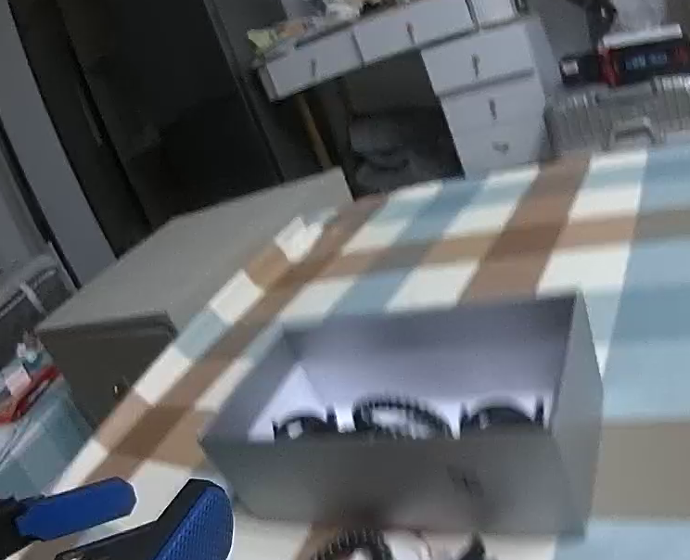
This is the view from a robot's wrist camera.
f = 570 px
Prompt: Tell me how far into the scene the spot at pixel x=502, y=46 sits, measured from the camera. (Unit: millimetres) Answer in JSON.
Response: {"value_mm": 1600}

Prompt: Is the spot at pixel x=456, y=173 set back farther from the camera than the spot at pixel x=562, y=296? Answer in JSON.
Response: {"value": true}

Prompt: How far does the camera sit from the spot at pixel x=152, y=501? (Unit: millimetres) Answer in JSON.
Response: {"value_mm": 358}

